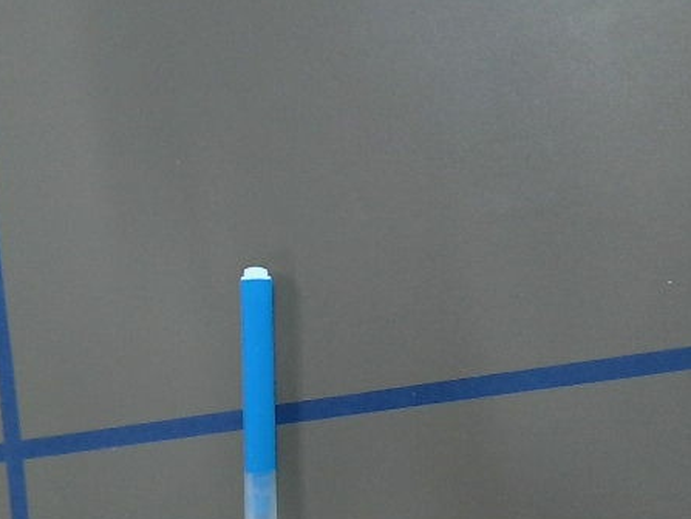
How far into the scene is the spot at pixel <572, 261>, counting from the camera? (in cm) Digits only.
32.3
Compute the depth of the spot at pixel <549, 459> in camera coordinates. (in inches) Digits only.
12.5
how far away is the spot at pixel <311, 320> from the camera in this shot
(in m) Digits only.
0.345
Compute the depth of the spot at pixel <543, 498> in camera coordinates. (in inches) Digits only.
12.5
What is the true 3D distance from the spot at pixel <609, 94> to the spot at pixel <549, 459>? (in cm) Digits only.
16.8
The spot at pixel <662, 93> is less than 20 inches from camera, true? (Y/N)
Y.
